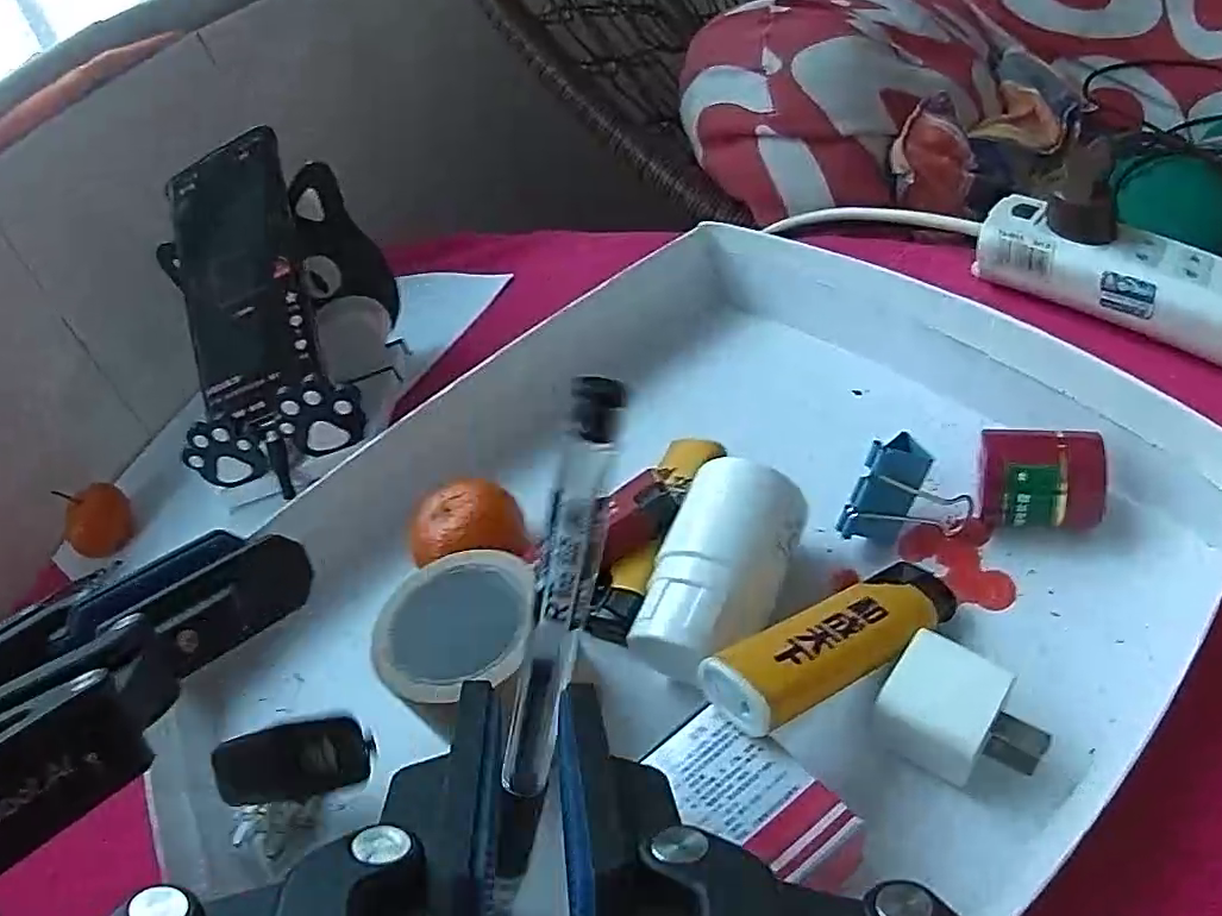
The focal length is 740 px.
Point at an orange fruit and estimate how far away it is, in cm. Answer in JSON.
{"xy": [470, 515], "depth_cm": 24.9}
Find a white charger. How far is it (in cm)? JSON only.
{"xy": [939, 703], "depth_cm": 14.5}
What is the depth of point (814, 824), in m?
0.134
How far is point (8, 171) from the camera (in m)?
0.350
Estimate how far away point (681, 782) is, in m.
0.153
